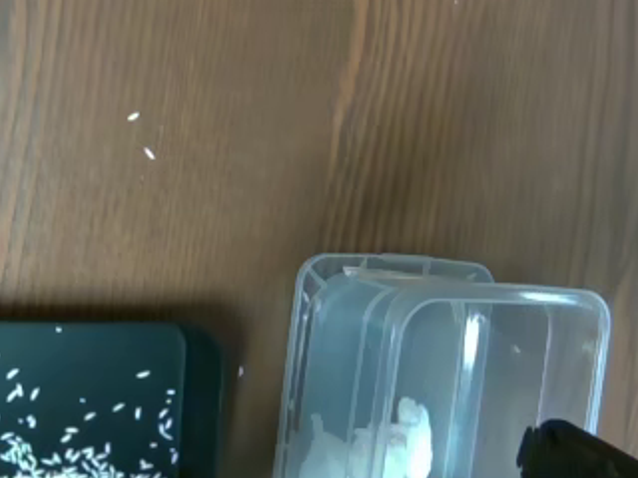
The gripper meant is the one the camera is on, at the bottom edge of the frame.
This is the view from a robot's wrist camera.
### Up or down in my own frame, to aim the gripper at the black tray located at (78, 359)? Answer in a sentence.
The gripper should go down.

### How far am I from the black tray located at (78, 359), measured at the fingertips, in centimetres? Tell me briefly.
About 27 cm straight-line.

